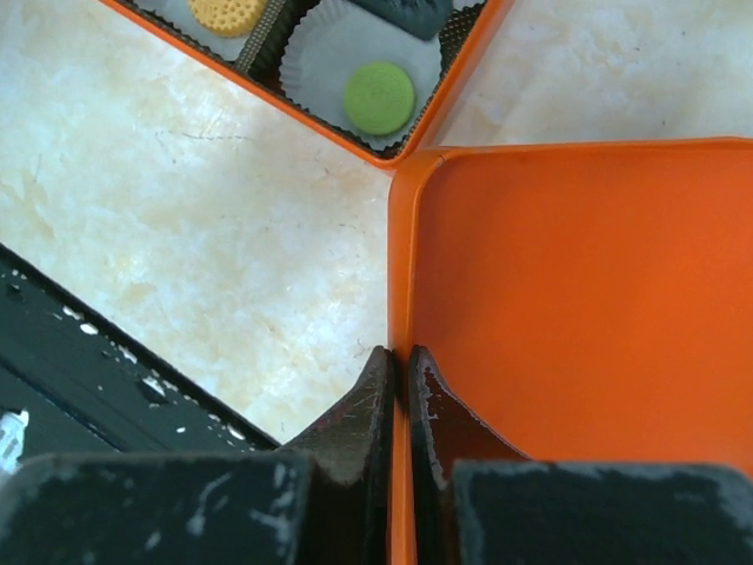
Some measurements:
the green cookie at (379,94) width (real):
1.7 inches
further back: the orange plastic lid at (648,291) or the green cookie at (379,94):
the green cookie
